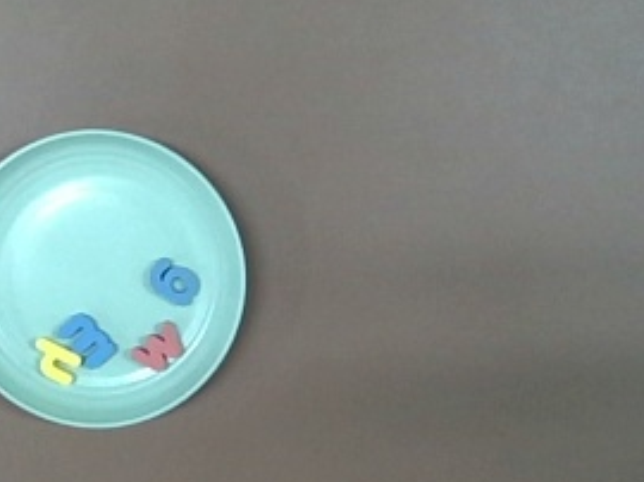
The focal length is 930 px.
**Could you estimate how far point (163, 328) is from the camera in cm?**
62.5 cm or so.

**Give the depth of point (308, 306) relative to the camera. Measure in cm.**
Looks like 64.7 cm.

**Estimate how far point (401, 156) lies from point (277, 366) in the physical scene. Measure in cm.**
Around 16.7 cm, point to point.

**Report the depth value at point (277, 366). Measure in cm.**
The camera is 64.7 cm from point (277, 366).

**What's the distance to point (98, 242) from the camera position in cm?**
Somewhere near 61.6 cm.

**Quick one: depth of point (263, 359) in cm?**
Around 64.5 cm.

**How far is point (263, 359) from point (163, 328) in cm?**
Looks like 7.4 cm.

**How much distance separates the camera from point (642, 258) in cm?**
It's about 68.3 cm away.

